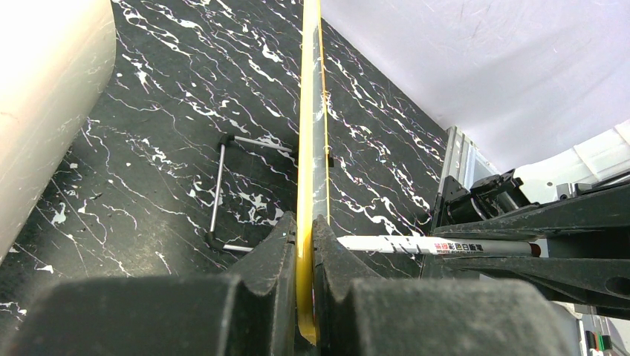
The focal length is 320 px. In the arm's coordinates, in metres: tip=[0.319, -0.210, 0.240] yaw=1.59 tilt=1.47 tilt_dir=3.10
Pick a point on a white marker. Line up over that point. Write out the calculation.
White marker: pixel (385, 244)
Going straight down, the gripper lands at: (303, 219)
Gap right in the image ≈ 0.058 m
Gap up in the image ≈ 0.002 m
Image right, in the arm's axes = (cos(yaw), sin(yaw)) = (cos(1.59), sin(1.59)) = (-0.019, 1.000)
Image up, in the arm's axes = (-sin(yaw), cos(yaw)) = (-1.000, -0.019)
Move = gap right × image right + gap up × image up = 0.058 × (-0.019, 1.000) + 0.002 × (-1.000, -0.019) = (-0.003, 0.058) m
New position = tip + move = (0.319, -0.210) + (-0.003, 0.058) = (0.316, -0.152) m
Distance to move = √((-0.003)² + 0.058²) = 0.058 m
Lined up already (within 0.02 m)? 0.058 ≥ 0.02, so no
